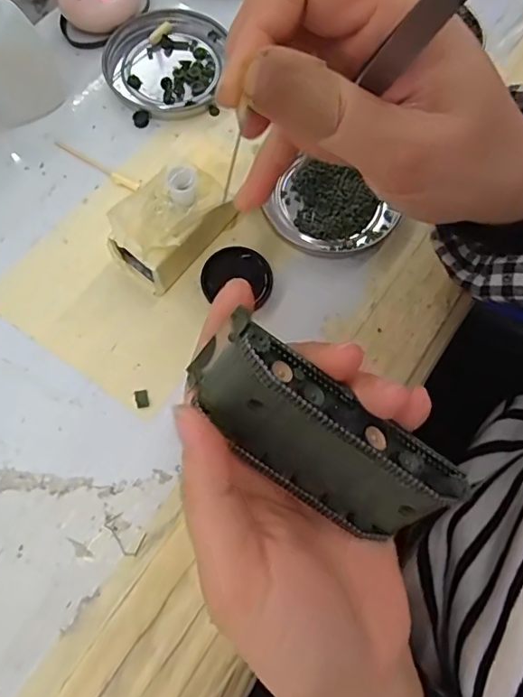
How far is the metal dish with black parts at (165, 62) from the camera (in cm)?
32.6
